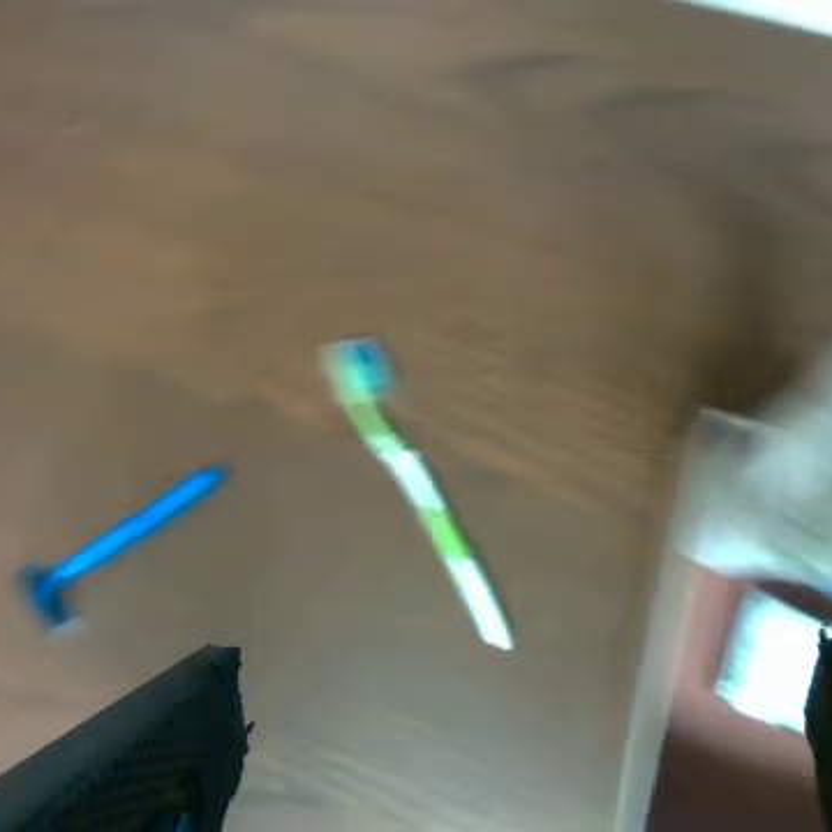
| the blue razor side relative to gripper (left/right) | Left. |
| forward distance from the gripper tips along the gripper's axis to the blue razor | 26.7 cm. |
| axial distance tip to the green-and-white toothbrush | 28.4 cm. |
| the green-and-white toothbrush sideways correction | Left 5.1 cm. |
